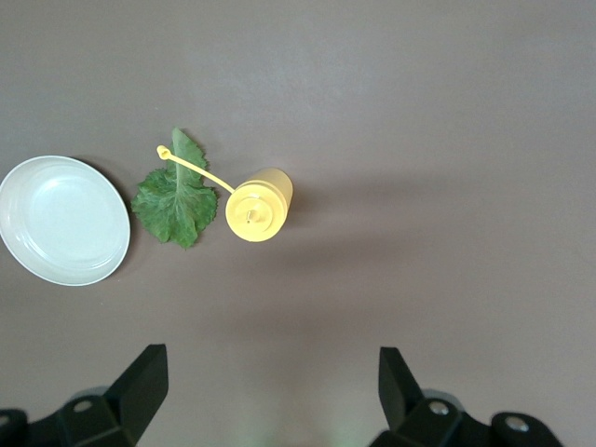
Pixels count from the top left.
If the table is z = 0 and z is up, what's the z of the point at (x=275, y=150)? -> Its height is 0.0 centimetres.
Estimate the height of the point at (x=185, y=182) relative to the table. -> Its height is 1.7 centimetres.
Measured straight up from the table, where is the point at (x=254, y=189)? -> It's 16.4 centimetres up.
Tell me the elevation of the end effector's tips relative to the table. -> The drop is 38.5 centimetres.
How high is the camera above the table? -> The camera is at 52.9 centimetres.
